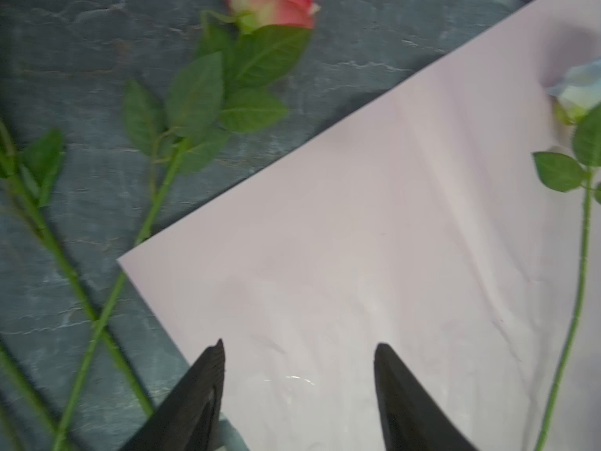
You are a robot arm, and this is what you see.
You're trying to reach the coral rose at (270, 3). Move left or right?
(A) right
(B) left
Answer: (B)
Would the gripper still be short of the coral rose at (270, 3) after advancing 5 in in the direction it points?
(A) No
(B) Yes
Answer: (B)
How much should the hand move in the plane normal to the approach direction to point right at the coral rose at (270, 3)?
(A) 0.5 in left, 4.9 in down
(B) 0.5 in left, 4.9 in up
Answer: (B)
